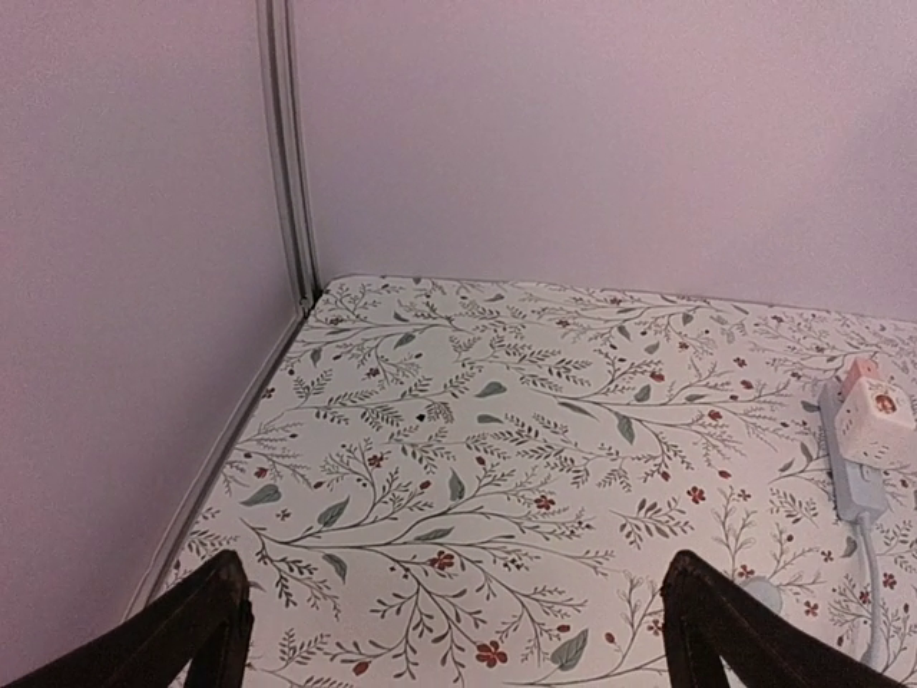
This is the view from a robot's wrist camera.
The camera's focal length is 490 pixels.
* **finger-to-white cube socket located at [874, 422] gap:** 40 cm
